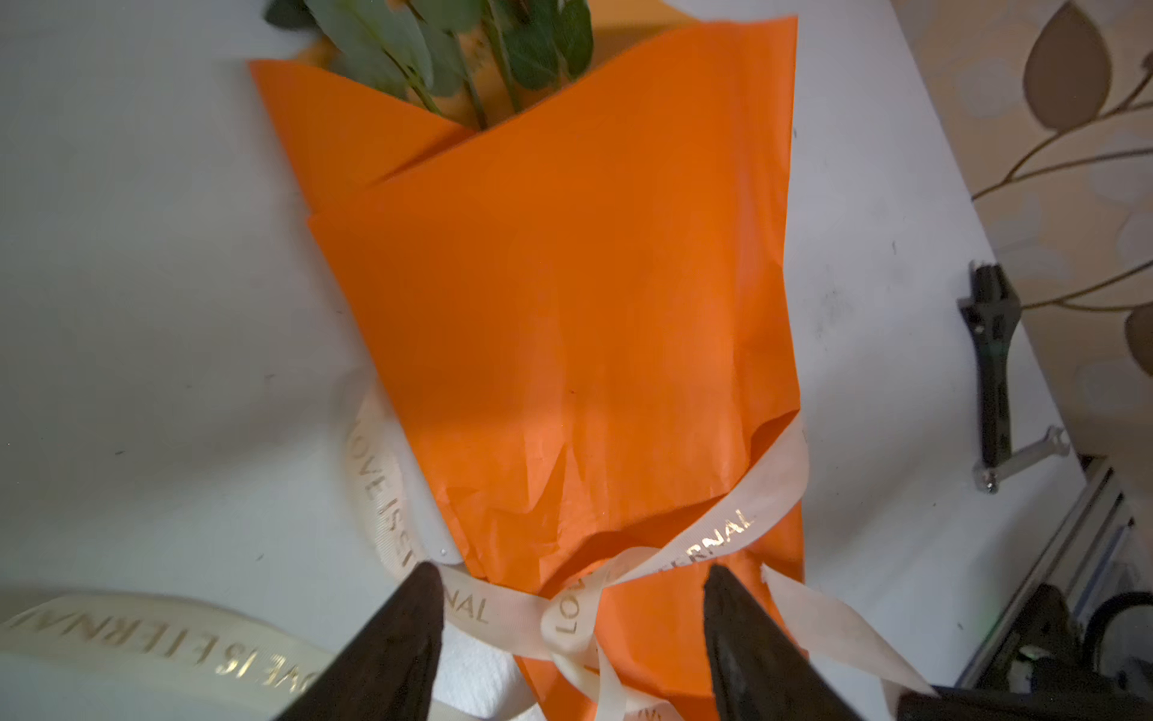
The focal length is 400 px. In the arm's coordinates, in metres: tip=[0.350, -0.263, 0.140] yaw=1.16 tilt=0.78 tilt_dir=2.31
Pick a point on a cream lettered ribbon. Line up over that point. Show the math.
Cream lettered ribbon: at (717, 536)
Where the gripper would land: (483, 526)
Gap right in the image: about 0.097 m
Gap up in the image: about -0.002 m
Image right, in the arm's axes = (cos(yaw), sin(yaw)) = (cos(1.16), sin(1.16)) = (0.399, 0.917)
Image up, in the arm's axes = (-sin(yaw), cos(yaw)) = (-0.917, 0.399)
Move = gap right * image right + gap up * image up = 0.097 * (0.399, 0.917) + (-0.002) * (-0.917, 0.399) = (0.041, 0.088) m
New position = tip + move = (0.350, -0.263) + (0.041, 0.088) = (0.391, -0.175) m
Length of the move = sqrt(0.041^2 + 0.088^2) = 0.097 m
Already lined up (within 0.02 m)? 0.097 >= 0.02, so no
